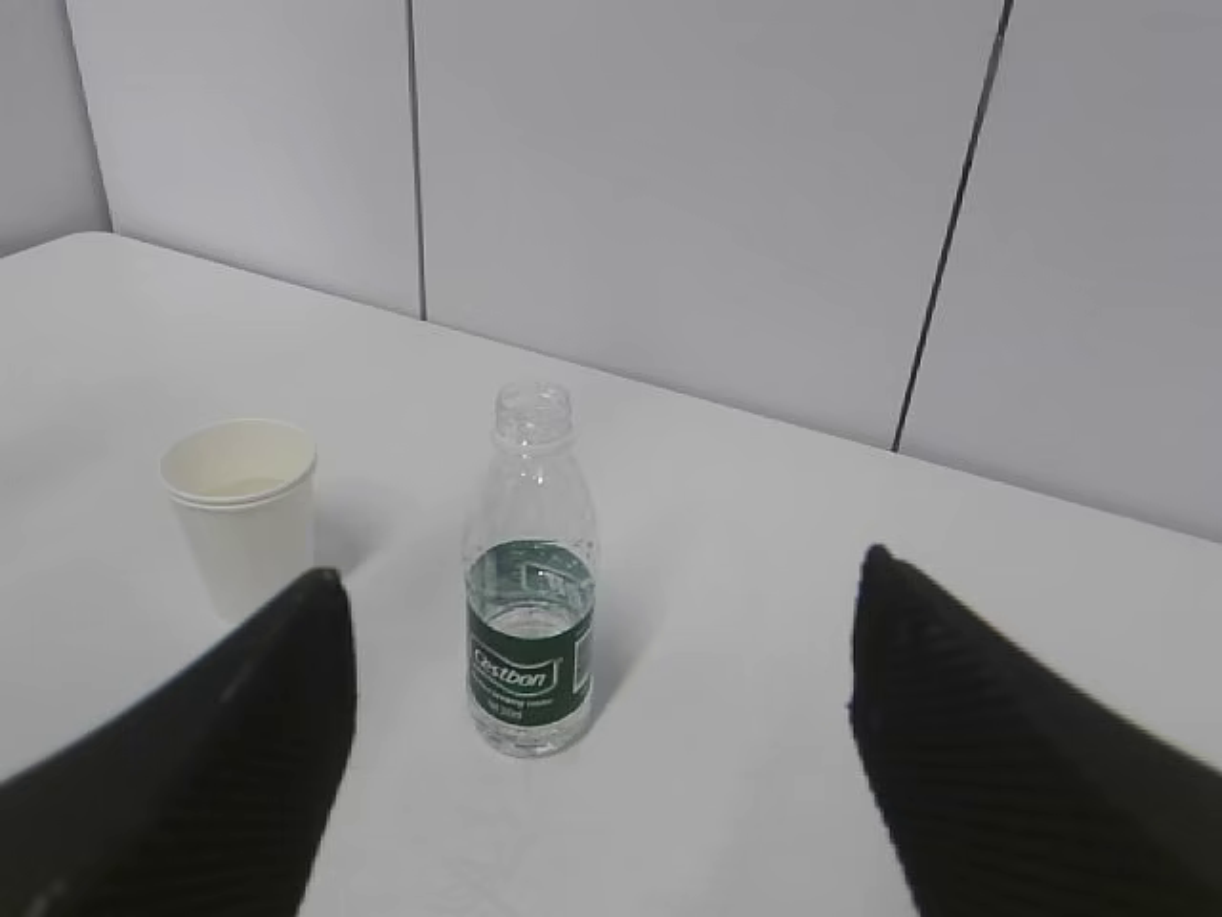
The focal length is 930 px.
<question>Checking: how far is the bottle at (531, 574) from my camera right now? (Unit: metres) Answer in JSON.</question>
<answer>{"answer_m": 0.386}</answer>
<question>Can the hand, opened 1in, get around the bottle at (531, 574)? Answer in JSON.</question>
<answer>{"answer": false}</answer>
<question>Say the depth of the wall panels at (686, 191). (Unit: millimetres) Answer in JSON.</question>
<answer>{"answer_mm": 670}</answer>
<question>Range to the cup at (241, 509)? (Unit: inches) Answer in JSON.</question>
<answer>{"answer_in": 18.0}</answer>
